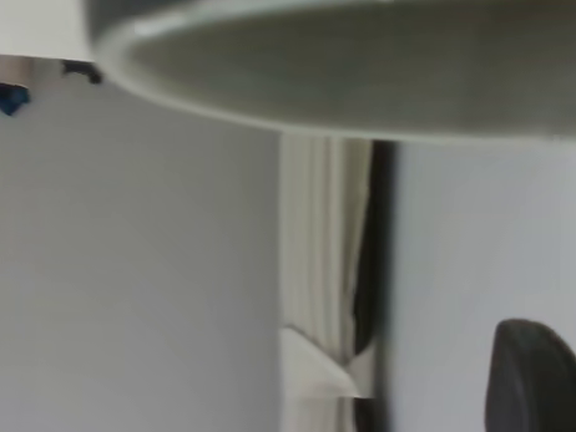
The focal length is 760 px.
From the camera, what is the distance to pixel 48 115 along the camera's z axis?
140.1cm

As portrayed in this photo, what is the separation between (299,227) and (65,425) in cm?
57.4

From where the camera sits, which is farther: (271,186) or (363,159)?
(271,186)

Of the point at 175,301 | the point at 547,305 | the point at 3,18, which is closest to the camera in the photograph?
the point at 3,18

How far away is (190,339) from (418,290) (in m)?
0.53

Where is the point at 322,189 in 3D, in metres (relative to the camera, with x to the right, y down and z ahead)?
(0.058, -0.044, 1.285)

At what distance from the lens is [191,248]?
4.721ft

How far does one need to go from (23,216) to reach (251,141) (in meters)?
0.44

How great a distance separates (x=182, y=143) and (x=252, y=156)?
0.13 metres

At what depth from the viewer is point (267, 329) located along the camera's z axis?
145.9 centimetres

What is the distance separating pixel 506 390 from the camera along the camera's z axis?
10.7 cm

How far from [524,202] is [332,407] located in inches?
27.23

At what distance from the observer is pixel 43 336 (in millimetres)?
1415

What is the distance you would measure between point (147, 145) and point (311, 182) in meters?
0.33

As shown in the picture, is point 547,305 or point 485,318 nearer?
point 547,305

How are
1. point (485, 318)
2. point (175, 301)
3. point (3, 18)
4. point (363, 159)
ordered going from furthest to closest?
point (175, 301), point (363, 159), point (485, 318), point (3, 18)

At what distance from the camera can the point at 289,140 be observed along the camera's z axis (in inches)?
53.64

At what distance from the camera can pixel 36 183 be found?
1404 mm

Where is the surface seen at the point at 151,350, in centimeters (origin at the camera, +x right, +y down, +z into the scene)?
(-25.6, 25.3, 143.8)

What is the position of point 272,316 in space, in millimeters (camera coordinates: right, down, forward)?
(-30, 193, 1459)

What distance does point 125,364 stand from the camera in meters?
1.43

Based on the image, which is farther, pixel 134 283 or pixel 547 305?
pixel 134 283

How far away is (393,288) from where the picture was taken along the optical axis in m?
1.21
